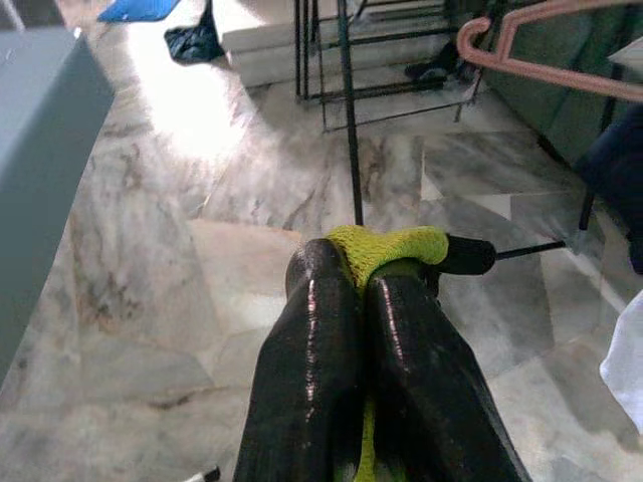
Query: Say the depth of the surface at (x=291, y=275). Reply in plain English.
Result: Looks like 3.2 inches.
Query: Less than 70 inches from the camera: is that where the surface at (x=623, y=366) is?
Result: yes
Query: From the viewpoint of this shot, is the surface at (x=150, y=131) under 90 inches away?
Result: yes
Query: Does the surface at (x=260, y=153) appear closer to the camera than the surface at (x=605, y=418) in this picture?
Result: no
Query: How much distance separates the camera from the surface at (x=171, y=193)? Reply in plain English.
Result: 43.9 inches or so.
Query: the depth at the surface at (x=389, y=193)? Reply in plain English.
Result: That's 42.8 inches.
Query: I need the actual distance from the surface at (x=605, y=418) to the surface at (x=260, y=153), not the on-screen one. Reply in plain English.
Result: roughly 40.3 inches
Query: Please give distance of the surface at (x=171, y=193) from the surface at (x=389, y=193). Reply in plain English.
Result: They're about 23.3 inches apart.
